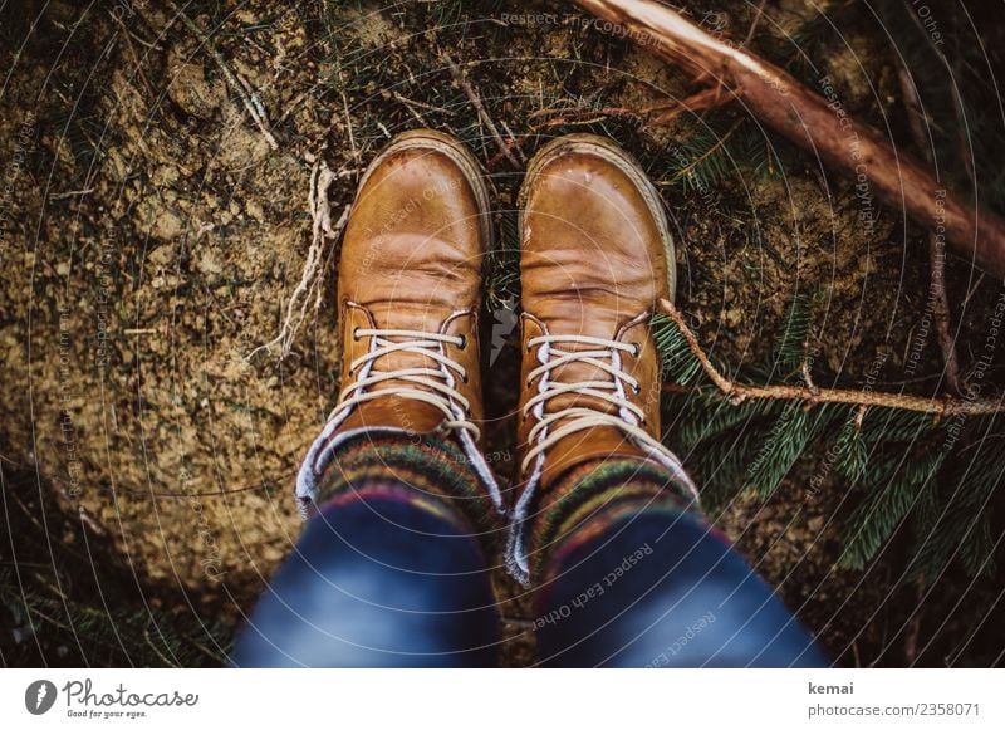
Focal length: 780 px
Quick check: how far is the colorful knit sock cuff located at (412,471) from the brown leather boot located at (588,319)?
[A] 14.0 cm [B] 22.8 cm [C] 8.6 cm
[A] 14.0 cm
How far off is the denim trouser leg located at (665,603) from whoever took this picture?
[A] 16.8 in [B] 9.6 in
[A] 16.8 in
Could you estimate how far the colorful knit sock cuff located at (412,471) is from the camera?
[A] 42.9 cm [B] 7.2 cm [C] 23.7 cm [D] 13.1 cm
[A] 42.9 cm
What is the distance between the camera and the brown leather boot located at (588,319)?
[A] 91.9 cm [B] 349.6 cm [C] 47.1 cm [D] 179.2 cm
[C] 47.1 cm
